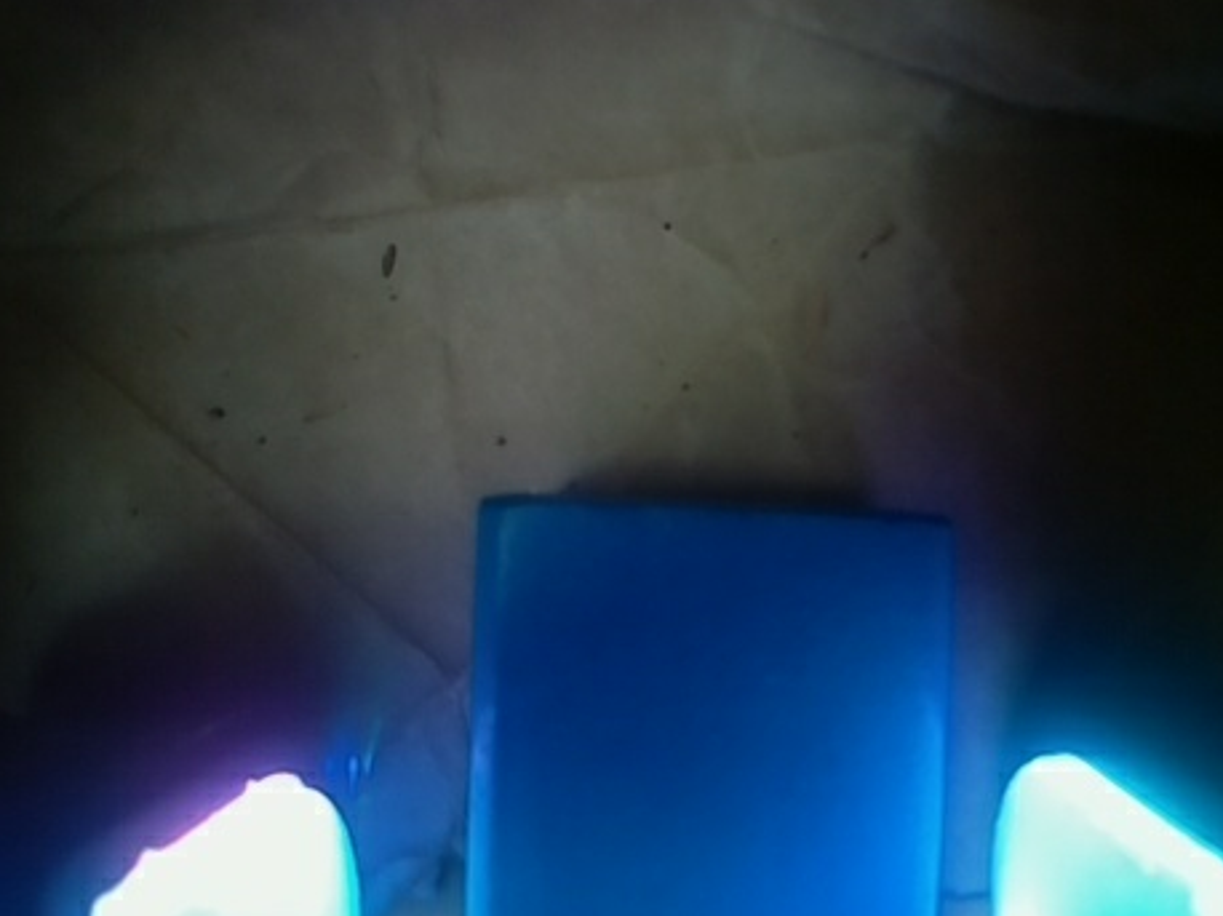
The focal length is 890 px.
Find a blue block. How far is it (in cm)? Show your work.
Pixel: (711, 693)
Edge pixels: (475, 794), (942, 811)
Span in the image = sqrt((942 - 475)^2 + (811 - 794)^2) = 467 px
True span ≈ 2.8 cm
Depth = focal length * true span / span in the image = 890 * 2.8 / 467 = 5.3 cm
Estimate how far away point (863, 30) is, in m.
0.067
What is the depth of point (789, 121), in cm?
7.1
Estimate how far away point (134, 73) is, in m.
0.068
